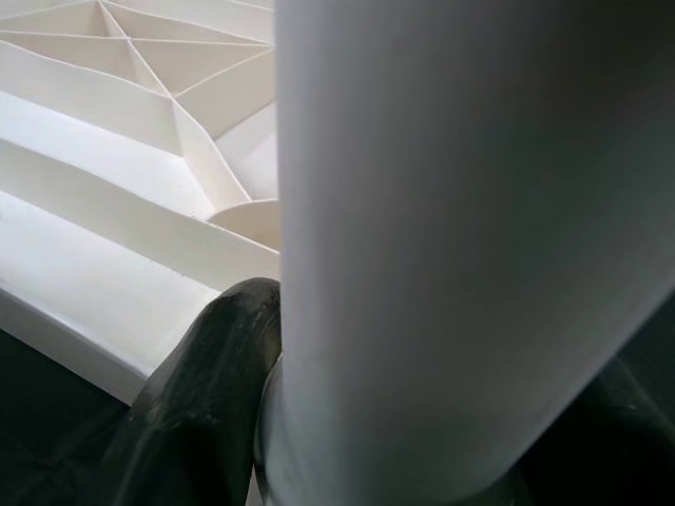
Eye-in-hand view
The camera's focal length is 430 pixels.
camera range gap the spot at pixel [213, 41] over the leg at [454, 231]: 21.6 cm
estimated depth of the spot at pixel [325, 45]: 4.1 cm
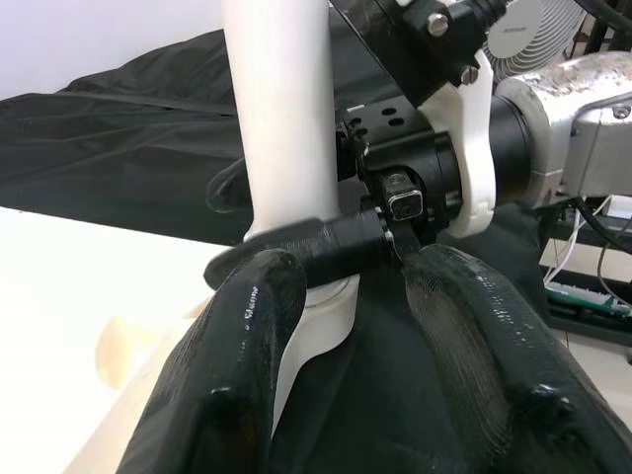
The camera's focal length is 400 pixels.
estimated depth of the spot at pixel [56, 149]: 35.4 cm
